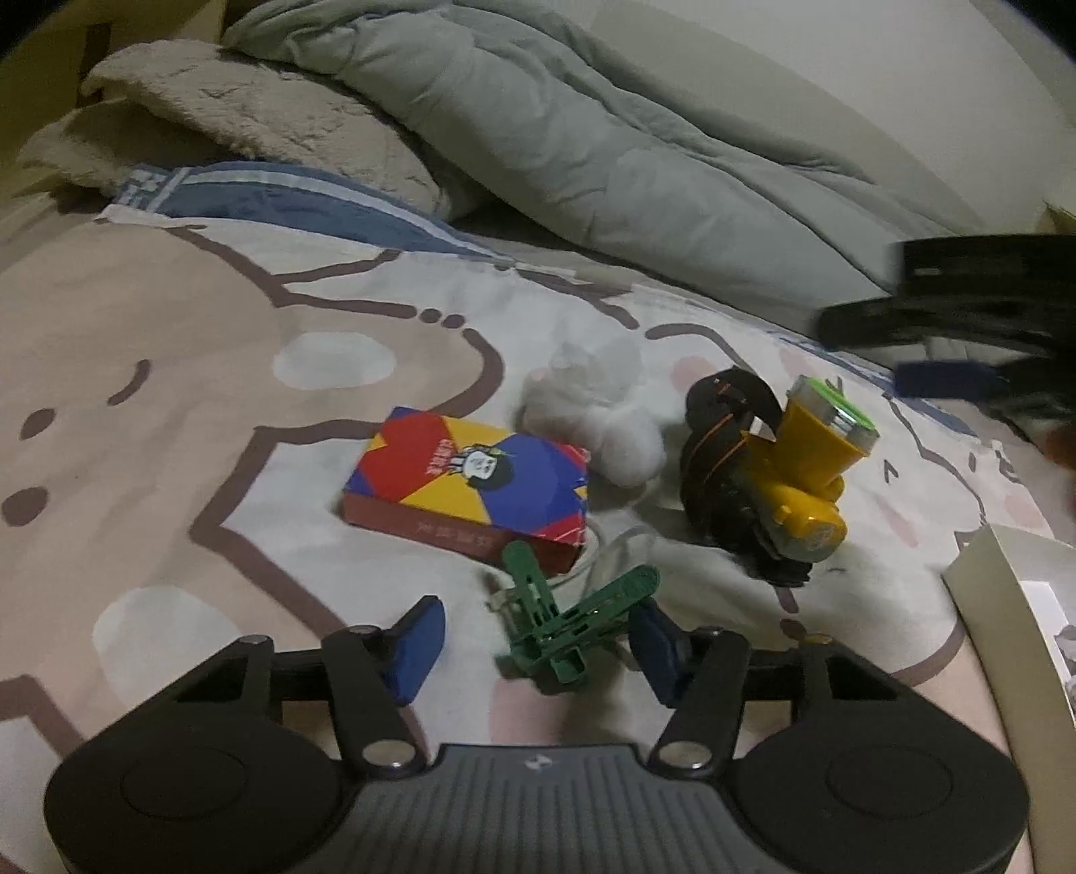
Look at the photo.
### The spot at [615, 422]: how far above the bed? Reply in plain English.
It's 28 millimeters up.

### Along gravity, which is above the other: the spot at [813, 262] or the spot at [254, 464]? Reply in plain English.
It's the spot at [813, 262].

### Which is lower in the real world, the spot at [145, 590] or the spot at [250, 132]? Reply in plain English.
It's the spot at [145, 590].

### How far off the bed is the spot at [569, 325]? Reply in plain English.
It's 21 millimeters up.

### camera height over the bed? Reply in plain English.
The camera is at 146 millimeters.

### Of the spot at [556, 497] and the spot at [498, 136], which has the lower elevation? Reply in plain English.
It's the spot at [556, 497].

